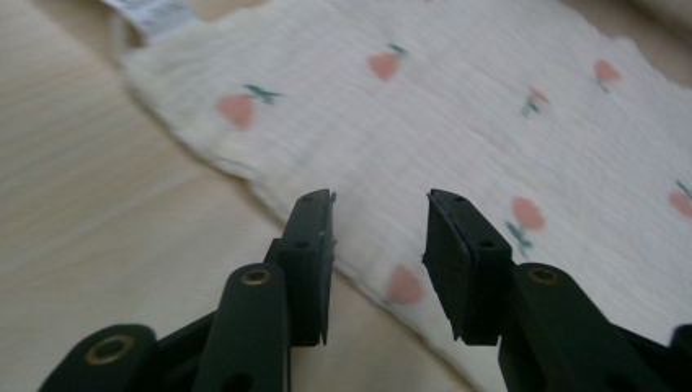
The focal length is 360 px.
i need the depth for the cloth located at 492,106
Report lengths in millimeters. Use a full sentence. The cloth located at 492,106 lies at roughly 194 millimeters from the camera.
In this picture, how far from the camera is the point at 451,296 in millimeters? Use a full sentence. The point at 451,296 appears at a camera distance of 84 millimeters.
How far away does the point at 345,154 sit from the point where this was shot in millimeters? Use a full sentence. In camera coordinates, the point at 345,154 has a depth of 154 millimeters.
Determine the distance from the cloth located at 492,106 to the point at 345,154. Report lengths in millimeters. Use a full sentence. The estimated distance from the point at 345,154 to the cloth located at 492,106 is 95 millimeters.
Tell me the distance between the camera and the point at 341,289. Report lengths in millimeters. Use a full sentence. The point at 341,289 lies at roughly 127 millimeters from the camera.
